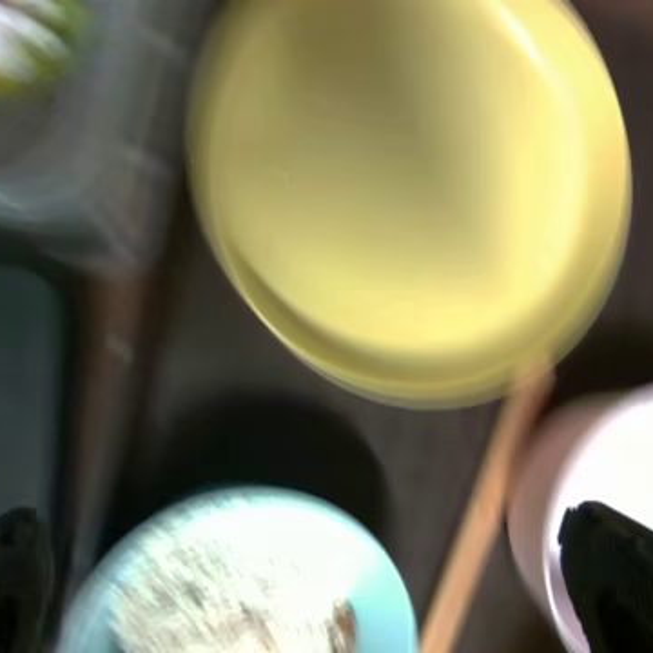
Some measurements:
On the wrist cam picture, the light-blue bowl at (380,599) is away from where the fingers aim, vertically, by 143 millimeters down.
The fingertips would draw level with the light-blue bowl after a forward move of 104 millimeters.
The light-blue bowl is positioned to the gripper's right.
